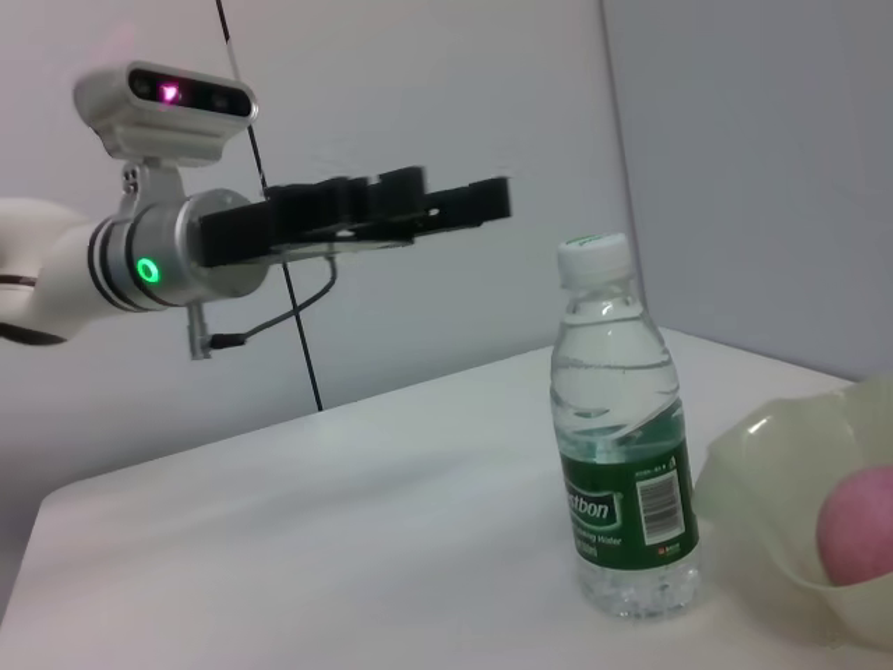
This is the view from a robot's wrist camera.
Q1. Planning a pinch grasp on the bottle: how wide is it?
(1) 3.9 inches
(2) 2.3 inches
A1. (2)

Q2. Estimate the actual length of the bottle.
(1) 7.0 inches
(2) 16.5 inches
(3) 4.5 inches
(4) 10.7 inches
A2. (1)

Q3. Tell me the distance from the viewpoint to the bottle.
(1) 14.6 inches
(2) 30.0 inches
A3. (1)

